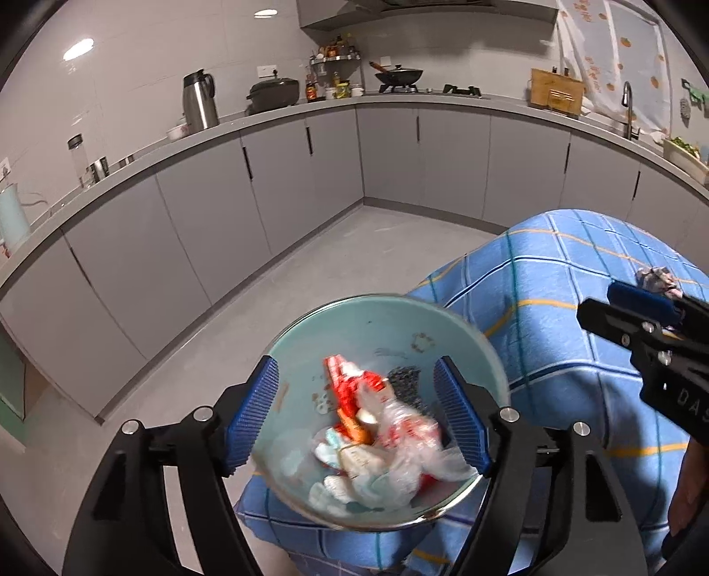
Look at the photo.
camera-to-point at (448, 273) distance: 42.6 cm.
the point at (310, 343) distance from viewpoint: 28.5 cm.
more distant of the point at (354, 226) / the point at (167, 175): The point at (354, 226).
distance from the point at (263, 288) to the point at (387, 484): 119.7 cm.
sensor-to-point at (427, 123) distance: 125.9 cm.
range to the point at (387, 484): 21.4 cm.
